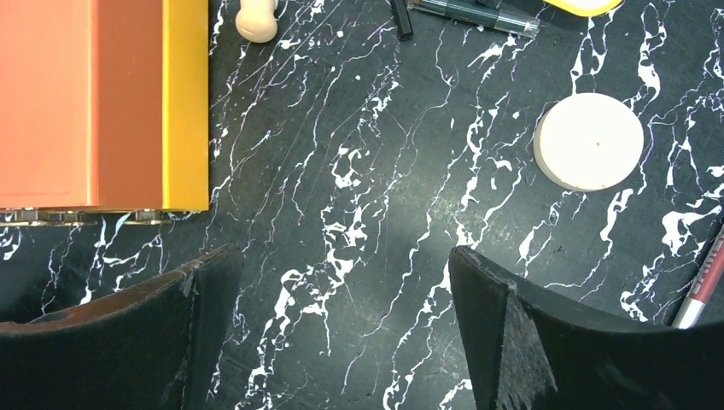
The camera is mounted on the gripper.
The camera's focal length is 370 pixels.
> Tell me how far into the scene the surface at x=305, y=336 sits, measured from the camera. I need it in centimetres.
36.4 centimetres
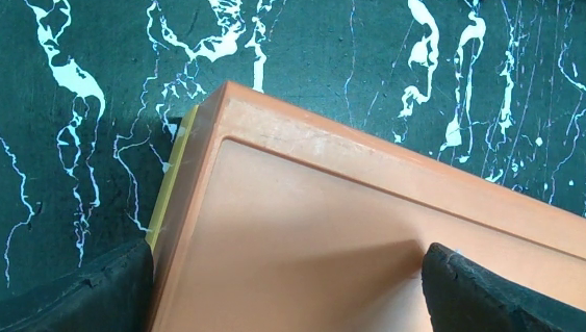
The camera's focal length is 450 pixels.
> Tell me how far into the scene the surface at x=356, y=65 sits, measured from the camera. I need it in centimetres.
29.6 centimetres
